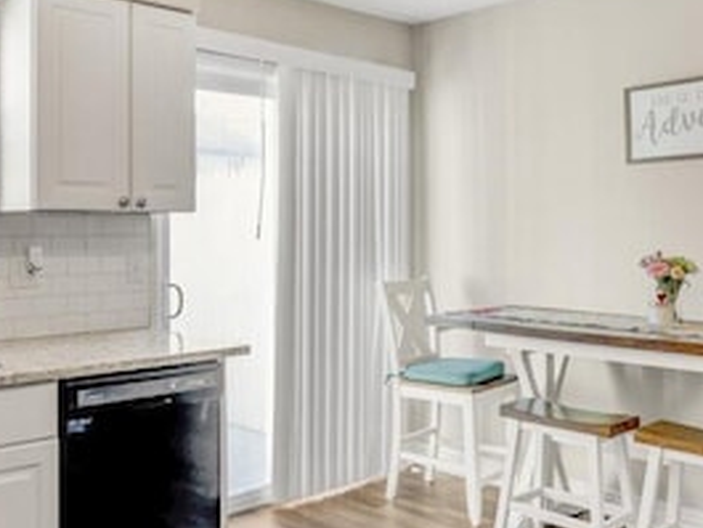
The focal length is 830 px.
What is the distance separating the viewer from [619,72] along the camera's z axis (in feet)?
13.7

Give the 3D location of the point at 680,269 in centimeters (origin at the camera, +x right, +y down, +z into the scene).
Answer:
(129, 1, 373)

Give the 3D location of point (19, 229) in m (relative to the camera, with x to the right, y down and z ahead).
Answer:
(-1.25, -0.13, 2.95)

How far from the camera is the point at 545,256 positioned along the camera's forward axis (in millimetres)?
4425

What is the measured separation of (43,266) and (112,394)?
77 centimetres

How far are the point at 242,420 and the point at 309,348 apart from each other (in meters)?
0.48

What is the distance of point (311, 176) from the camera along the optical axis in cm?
413

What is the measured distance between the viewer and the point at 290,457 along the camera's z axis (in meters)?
4.09

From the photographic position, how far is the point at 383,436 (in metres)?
4.62

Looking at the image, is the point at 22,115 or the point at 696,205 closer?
the point at 22,115

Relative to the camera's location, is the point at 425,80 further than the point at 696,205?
Yes

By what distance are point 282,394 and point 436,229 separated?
1.38m

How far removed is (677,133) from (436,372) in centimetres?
148

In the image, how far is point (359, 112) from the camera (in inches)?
175

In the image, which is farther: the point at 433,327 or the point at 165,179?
the point at 433,327

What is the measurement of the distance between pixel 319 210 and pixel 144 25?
147 cm

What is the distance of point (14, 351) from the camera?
2670 mm

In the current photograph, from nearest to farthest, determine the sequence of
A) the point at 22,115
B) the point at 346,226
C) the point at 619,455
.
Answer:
the point at 22,115
the point at 619,455
the point at 346,226

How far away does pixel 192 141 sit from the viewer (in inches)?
126

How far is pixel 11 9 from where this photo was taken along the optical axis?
278cm

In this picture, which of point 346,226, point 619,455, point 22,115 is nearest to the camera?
point 22,115

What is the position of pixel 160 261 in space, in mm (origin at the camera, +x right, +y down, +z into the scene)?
(-829, -11, 3491)

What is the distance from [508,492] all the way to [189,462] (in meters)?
1.41
